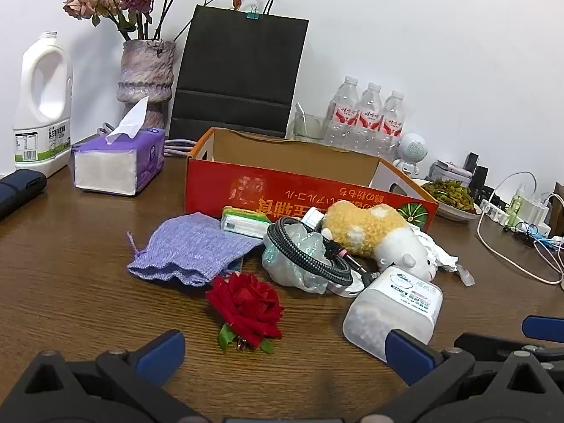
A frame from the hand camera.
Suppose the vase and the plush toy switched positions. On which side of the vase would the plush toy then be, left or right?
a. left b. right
a
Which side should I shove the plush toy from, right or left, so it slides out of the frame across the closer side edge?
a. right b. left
b
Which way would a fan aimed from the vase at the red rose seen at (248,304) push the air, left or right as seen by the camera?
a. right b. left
a
